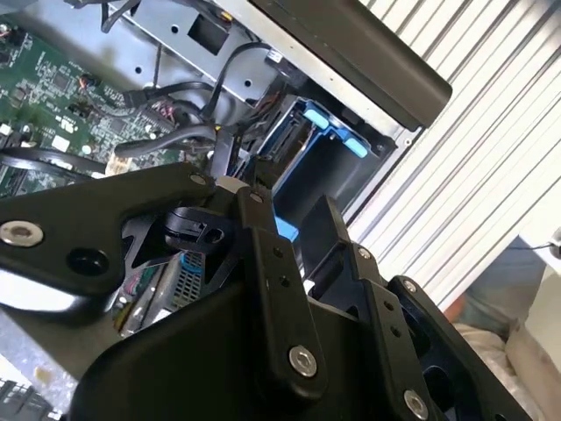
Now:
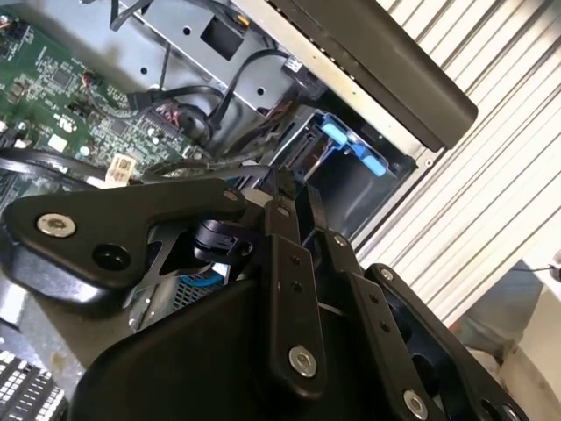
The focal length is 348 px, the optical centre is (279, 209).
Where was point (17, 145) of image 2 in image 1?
[22, 146]
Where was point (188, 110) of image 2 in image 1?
[182, 105]
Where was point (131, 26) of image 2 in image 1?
[122, 28]
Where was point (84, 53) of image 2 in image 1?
[81, 56]
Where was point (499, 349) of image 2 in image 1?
[504, 328]
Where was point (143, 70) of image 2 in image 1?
[137, 69]
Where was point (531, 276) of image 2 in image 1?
[532, 255]
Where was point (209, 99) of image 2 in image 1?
[202, 94]
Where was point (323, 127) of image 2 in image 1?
[306, 113]
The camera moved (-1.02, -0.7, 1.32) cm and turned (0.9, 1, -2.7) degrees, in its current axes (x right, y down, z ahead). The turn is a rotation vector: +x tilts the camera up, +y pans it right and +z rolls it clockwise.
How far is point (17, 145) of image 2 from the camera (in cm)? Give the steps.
Same point in image 1: (22, 146)
Lens distortion: small
With the camera's turn undone = (22, 146) rotated by (-0.9, -1, 2.7) degrees = (16, 139)
Shift in y = 139 - 145 = -6 px, too small to triangulate
Estimated depth ≈ 29.2 cm
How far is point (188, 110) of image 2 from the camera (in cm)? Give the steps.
Same point in image 1: (182, 105)
Lens distortion: small
With the camera's turn undone = (182, 105) rotated by (-0.9, -1, 2.7) degrees = (181, 106)
Shift in x = 181 - 188 = -7 px, too small to triangulate
Estimated depth ≈ 30.8 cm
